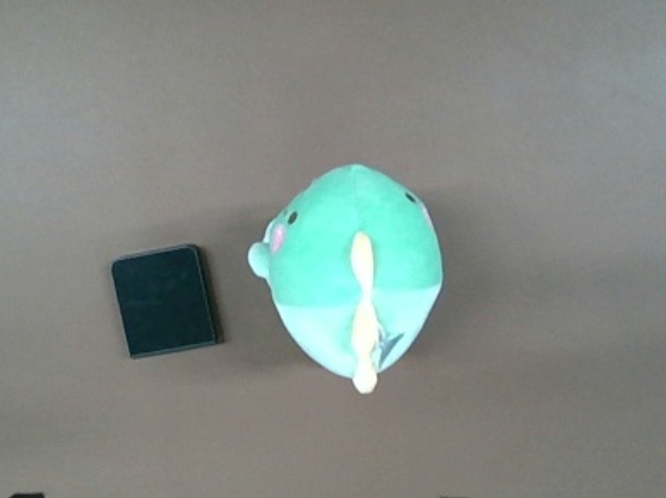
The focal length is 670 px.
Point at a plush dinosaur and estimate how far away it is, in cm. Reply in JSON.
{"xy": [350, 262], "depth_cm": 35.9}
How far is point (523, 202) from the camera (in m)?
0.529
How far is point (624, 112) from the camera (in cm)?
51.8
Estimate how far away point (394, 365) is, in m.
0.549
